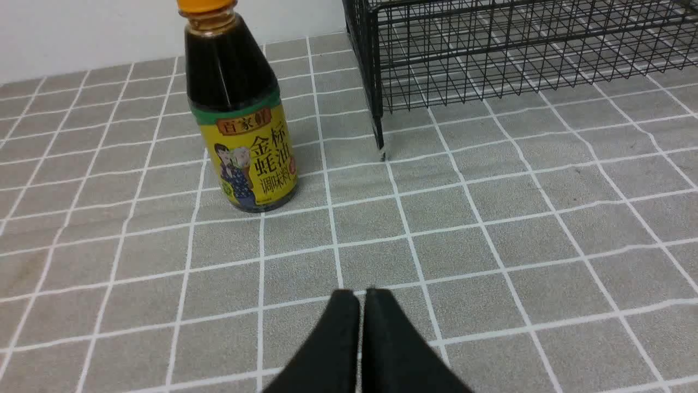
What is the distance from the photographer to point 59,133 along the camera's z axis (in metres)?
0.45

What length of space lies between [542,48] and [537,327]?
1.068ft

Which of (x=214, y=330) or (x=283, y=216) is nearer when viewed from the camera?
(x=214, y=330)

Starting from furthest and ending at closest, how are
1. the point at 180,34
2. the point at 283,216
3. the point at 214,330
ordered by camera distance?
the point at 180,34 → the point at 283,216 → the point at 214,330

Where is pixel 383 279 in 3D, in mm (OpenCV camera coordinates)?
(19, 45, 290)

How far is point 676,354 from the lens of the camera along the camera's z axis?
0.789 feet

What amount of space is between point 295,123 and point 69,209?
0.19 meters

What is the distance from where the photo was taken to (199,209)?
353 millimetres

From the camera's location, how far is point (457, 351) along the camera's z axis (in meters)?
0.25

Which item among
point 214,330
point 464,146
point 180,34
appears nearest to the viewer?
point 214,330

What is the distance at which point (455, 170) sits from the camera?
358mm

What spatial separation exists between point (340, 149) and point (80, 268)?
7.86 inches

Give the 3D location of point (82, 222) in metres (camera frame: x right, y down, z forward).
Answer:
(-0.193, 0.014, 0.355)

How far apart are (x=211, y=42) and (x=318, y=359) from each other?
0.23m

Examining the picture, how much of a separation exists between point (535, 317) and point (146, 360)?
0.21 meters

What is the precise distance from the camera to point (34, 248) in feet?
1.11

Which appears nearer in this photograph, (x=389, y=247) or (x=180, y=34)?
(x=389, y=247)

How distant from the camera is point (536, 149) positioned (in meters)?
0.37

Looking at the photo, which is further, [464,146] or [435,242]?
[464,146]

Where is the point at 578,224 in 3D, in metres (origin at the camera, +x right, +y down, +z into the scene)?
(0.142, 0.013, 0.309)

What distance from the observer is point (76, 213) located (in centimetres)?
36.3

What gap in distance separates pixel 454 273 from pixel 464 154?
0.12 m

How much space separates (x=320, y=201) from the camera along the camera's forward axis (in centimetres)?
34.8
